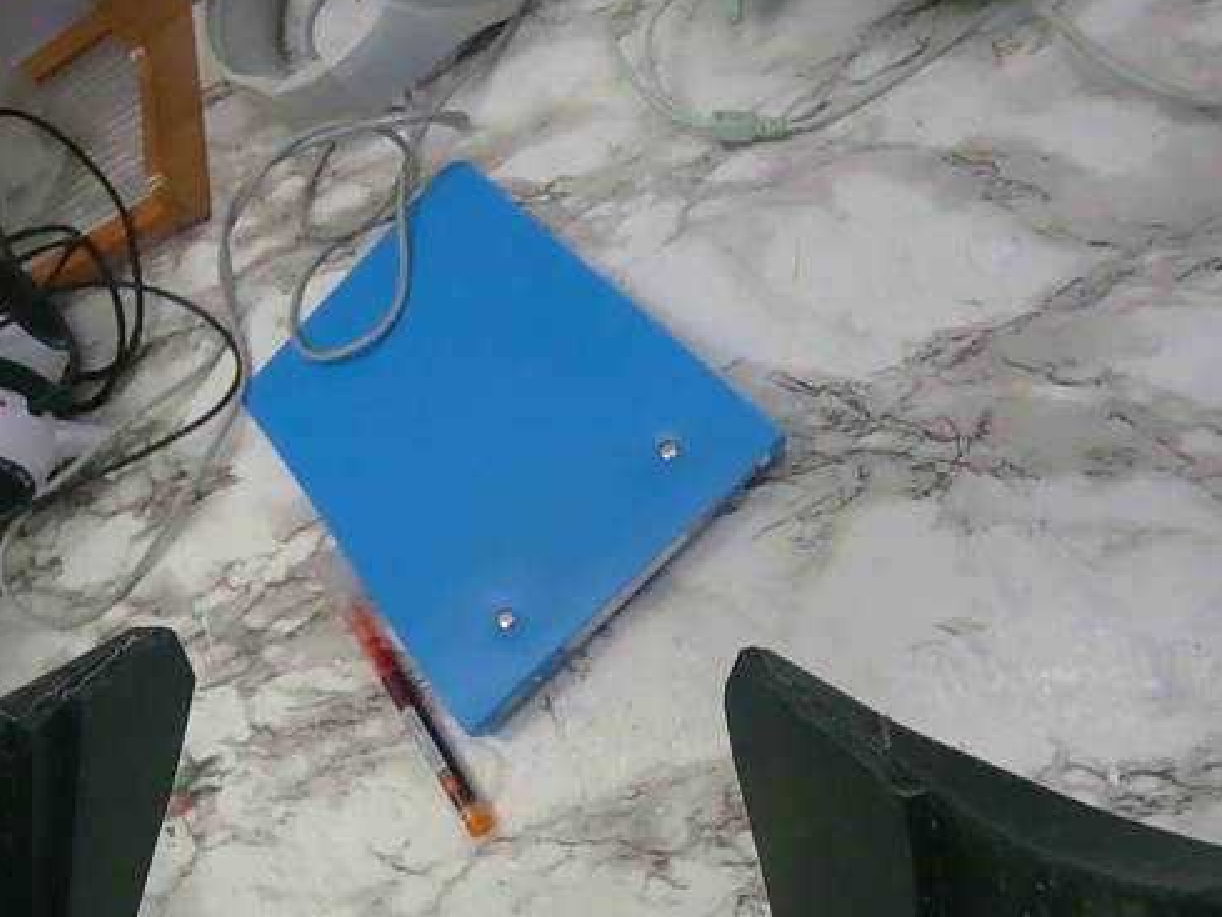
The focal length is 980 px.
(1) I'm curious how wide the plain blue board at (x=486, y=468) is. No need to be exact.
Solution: 16 centimeters.
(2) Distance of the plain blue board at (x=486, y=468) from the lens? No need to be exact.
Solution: 40 centimeters.
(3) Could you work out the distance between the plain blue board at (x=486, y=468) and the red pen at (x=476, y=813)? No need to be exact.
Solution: 14 centimeters.
